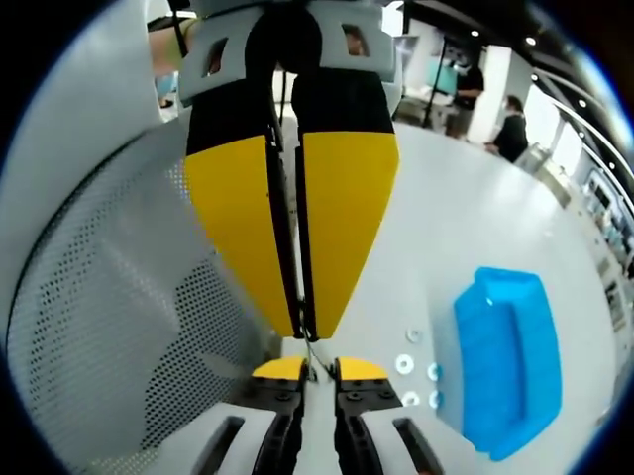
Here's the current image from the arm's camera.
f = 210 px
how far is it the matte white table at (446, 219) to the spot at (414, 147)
About 0.257 m.
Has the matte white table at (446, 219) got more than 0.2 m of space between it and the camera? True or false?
True.
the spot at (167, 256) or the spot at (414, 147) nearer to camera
The spot at (167, 256).
